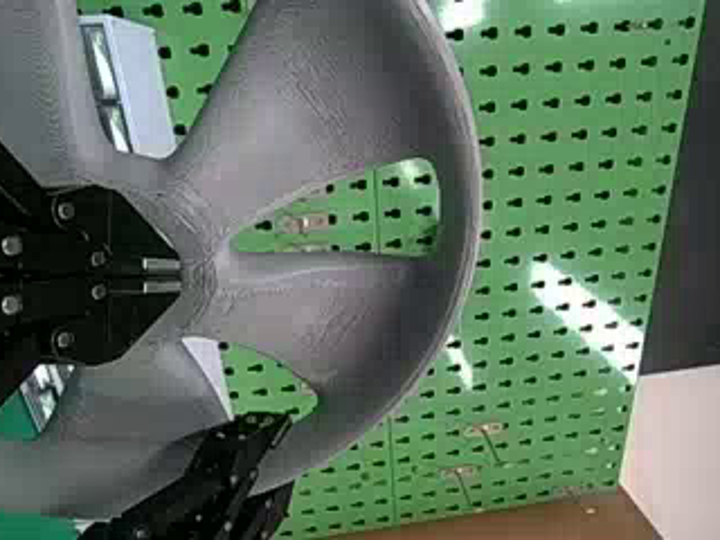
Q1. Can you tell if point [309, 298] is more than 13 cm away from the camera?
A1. yes

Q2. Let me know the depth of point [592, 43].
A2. Depth: 69.4 cm.

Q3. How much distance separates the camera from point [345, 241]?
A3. Point [345, 241] sits about 76.8 cm away.

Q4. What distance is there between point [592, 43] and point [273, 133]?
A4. Approximately 68.7 cm.

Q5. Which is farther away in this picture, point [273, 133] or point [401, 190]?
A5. Point [401, 190] is farther.

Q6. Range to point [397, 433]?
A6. Roughly 91.7 cm from the viewpoint.

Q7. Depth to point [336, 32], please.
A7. 17.8 cm, roughly.

